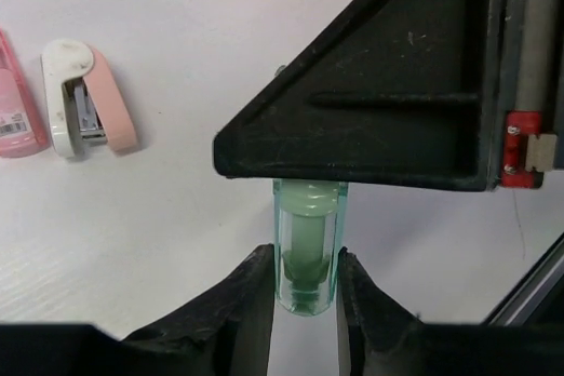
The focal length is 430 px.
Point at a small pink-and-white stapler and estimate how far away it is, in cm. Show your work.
Position in the image: (88, 111)
Endpoints: (77, 41), (95, 142)
Span in pixels = √((95 - 77)² + (142 - 41)²) = 103 px
Physical span ≈ 5.8 cm
Depth = focal length · physical span / span in pixels = 430 · 5.8 / 103 = 24.2 cm
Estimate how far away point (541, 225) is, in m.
0.345
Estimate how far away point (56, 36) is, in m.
0.262
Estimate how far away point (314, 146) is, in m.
0.123
